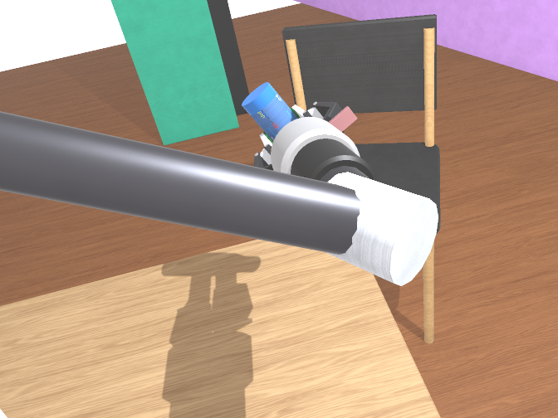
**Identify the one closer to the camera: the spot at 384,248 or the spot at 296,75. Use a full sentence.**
In this photo, of the spot at 384,248 and the spot at 296,75, the one closer to the camera is the spot at 384,248.

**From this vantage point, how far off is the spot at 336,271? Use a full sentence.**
The z-distance from the camera to the spot at 336,271 is 0.76 m.

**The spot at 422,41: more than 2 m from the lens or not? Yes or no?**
No.

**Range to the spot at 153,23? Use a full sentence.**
Seen from the camera, the spot at 153,23 lies at a depth of 2.49 m.

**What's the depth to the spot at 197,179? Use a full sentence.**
Along the camera's viewing axis, the spot at 197,179 is 0.31 m out.

